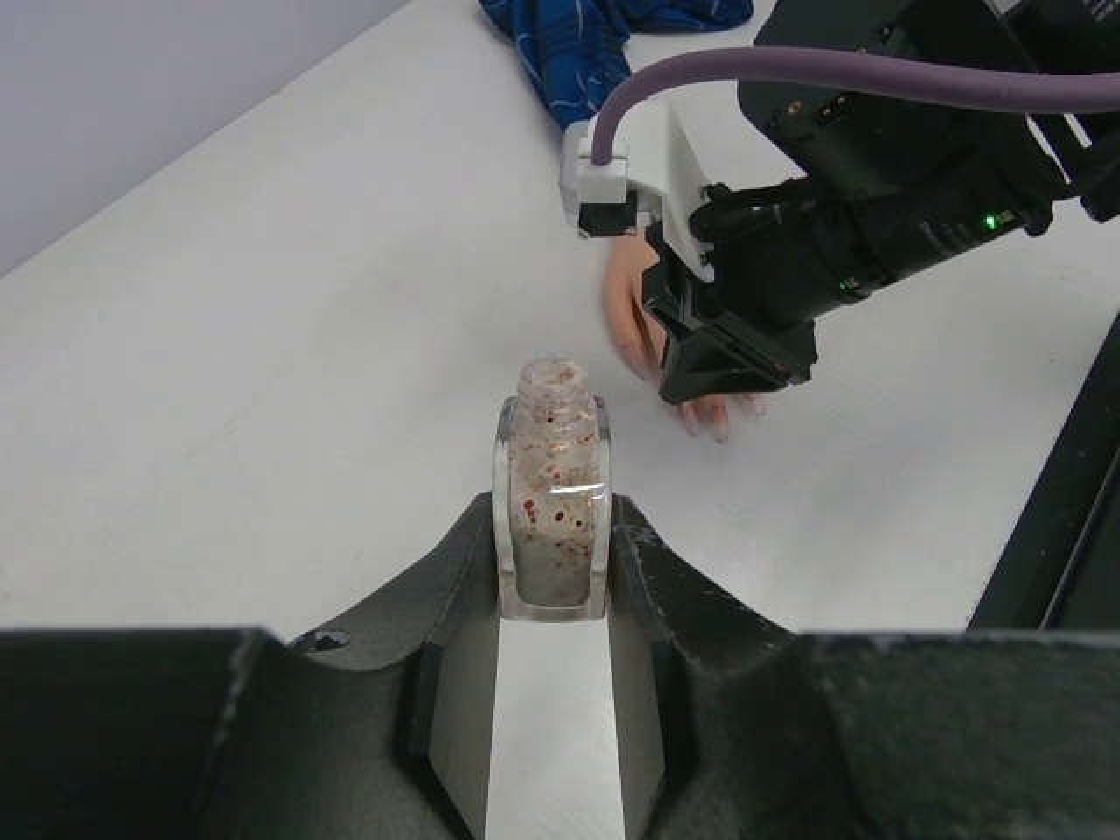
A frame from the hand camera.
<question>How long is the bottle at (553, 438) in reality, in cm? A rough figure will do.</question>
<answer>5</answer>
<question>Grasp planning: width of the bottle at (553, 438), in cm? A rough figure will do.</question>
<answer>2</answer>
